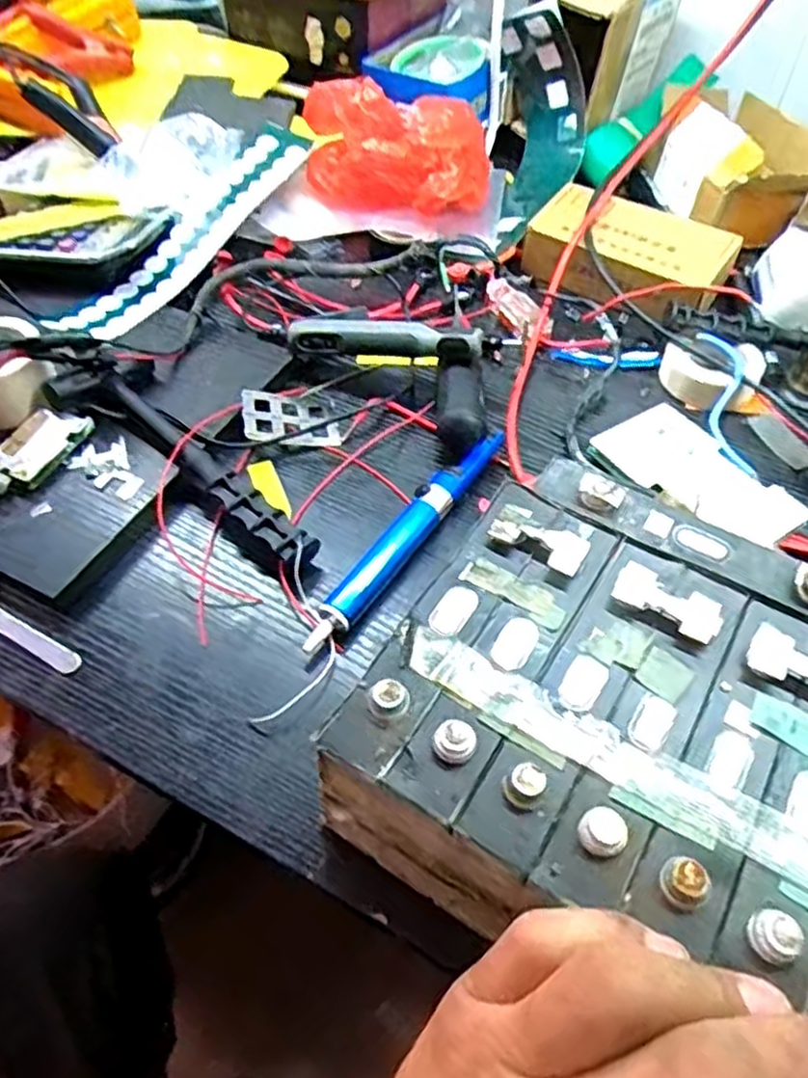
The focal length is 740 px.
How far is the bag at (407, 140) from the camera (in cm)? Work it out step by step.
Endpoints: (306, 164), (490, 165)
Real size ≈ 15.4 cm
Apparent size = sqrt((490 - 306)^2 + (165 - 164)^2) = 184 px
Distance = focal length * real size / apparent size = 740 * 15.4 / 184 = 61.9 cm
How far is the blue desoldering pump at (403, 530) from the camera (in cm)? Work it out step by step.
Endpoints: (494, 433), (306, 654)
Real size ≈ 17.0 cm
Apparent size = sqrt((494 - 306)^2 + (654 - 433)^2) = 290 px
Distance = focal length * real size / apparent size = 740 * 17.0 / 290 = 43.4 cm
